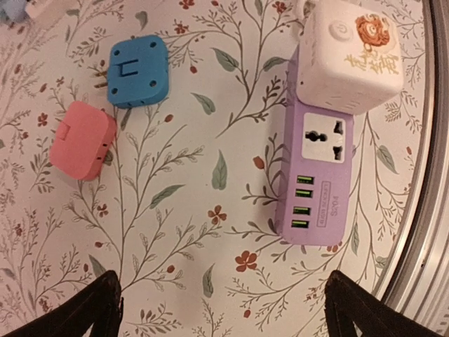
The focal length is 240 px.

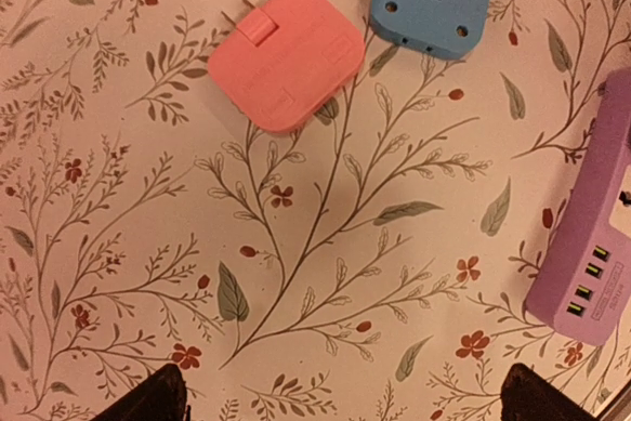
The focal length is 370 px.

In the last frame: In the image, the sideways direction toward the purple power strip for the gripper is right.
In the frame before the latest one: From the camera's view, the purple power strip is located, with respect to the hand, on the right.
